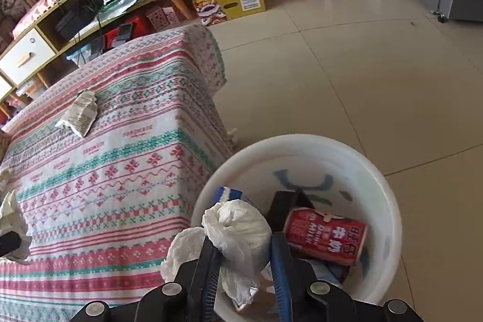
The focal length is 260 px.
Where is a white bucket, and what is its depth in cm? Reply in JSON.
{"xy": [342, 183], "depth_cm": 26.8}
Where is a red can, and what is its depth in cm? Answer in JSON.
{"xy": [326, 236], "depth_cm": 24.5}
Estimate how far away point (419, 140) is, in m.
0.521
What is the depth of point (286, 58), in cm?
73.3
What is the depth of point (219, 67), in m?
0.532
